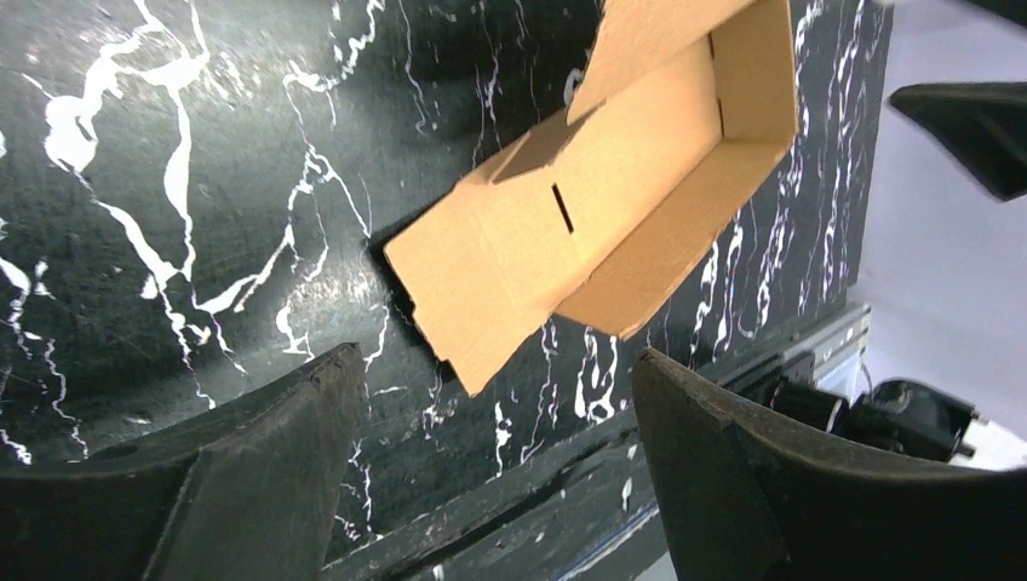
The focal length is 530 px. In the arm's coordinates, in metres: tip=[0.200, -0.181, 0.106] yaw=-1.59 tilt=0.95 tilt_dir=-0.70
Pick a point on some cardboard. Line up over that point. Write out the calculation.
Cardboard: at (572, 230)
Going straight down, the gripper lands at: (350, 305)
Gap right in the picture ≈ 0.132 m
Gap up in the picture ≈ 0.026 m
Picture right, in the arm's axes = (cos(yaw), sin(yaw)) = (cos(-1.59), sin(-1.59)) = (-0.019, -1.000)
Picture up, in the arm's axes = (-sin(yaw), cos(yaw)) = (1.000, -0.019)
Move = gap right × picture right + gap up × picture up = 0.132 × (-0.019, -1.000) + 0.026 × (1.000, -0.019) = (0.023, -0.132) m
New position = tip + move = (0.200, -0.181) + (0.023, -0.132) = (0.223, -0.313) m
Length of the move = √(0.023² + (-0.132)²) = 0.134 m
Lined up before moving (within 0.02 m)? 0.134 ≥ 0.02, so no
